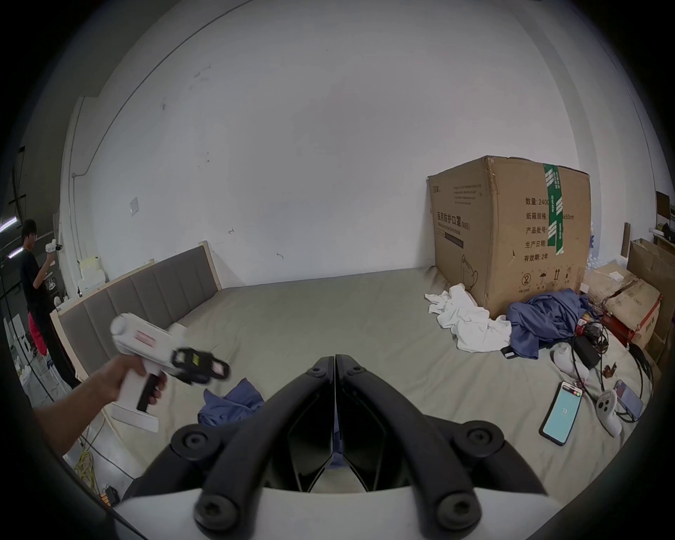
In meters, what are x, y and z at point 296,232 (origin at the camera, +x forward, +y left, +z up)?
(1.155, 0.243, 0.223)

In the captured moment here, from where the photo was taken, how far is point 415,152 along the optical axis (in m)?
0.895

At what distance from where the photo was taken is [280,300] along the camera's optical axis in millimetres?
969

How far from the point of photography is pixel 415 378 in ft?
1.325

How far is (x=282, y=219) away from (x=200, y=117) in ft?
3.620

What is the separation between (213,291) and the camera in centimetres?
129.1

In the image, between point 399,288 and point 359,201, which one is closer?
point 399,288

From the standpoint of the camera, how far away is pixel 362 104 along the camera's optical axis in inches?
33.23

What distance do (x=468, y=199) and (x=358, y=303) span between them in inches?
22.46

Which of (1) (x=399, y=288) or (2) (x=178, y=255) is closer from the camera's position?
(1) (x=399, y=288)

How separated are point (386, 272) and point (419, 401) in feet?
2.606

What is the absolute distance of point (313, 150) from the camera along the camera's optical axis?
0.977 m

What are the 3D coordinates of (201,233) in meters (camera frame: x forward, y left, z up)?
(1.271, 1.030, 0.279)

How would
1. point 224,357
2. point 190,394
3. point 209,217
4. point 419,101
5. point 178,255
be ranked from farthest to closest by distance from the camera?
1. point 209,217
2. point 178,255
3. point 419,101
4. point 224,357
5. point 190,394

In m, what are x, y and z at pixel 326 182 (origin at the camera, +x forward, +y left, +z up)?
(1.031, 0.060, 0.481)

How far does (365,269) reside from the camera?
1161mm

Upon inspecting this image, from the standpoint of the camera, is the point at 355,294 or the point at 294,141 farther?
the point at 294,141

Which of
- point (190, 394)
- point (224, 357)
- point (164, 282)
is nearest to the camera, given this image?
point (190, 394)

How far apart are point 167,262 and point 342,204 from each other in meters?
1.107

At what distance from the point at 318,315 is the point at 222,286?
1.024m

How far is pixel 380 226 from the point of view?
1.067 m

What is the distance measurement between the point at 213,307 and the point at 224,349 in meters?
0.510

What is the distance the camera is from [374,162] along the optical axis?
954 millimetres
